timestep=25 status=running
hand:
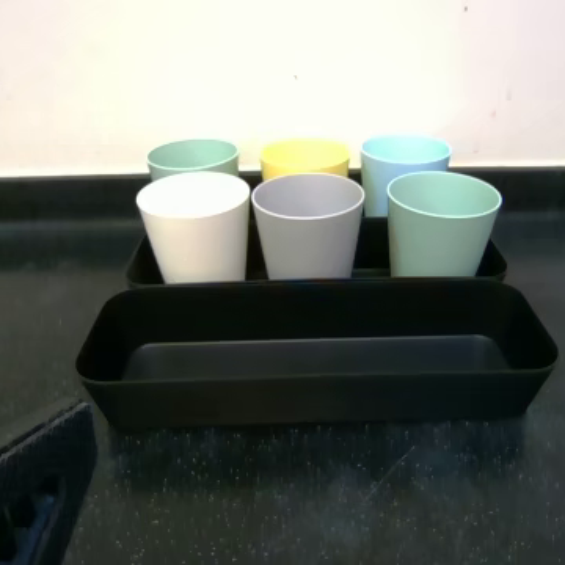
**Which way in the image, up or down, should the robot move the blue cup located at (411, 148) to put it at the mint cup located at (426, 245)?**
down

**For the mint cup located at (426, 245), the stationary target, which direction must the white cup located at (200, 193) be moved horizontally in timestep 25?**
right

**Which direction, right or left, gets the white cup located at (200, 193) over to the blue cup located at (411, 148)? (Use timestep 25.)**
right

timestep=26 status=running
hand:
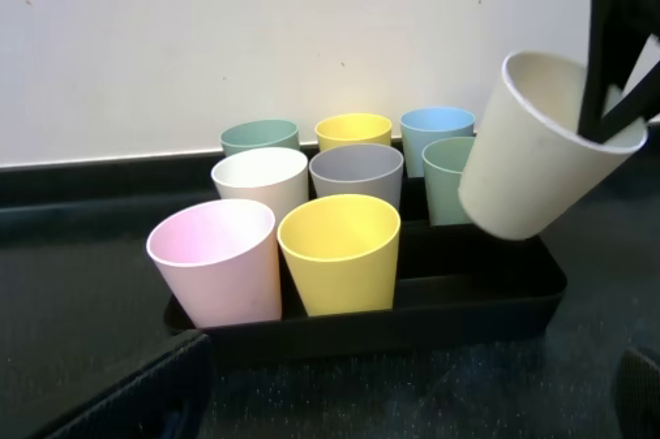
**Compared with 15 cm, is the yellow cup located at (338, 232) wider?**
no

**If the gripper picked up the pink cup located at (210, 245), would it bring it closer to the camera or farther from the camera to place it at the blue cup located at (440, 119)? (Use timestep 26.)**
farther

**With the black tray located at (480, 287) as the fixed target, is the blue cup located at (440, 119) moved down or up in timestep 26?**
down

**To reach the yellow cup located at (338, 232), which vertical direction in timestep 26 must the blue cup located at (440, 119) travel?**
down

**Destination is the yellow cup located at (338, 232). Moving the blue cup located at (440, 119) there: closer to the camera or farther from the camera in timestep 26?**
closer

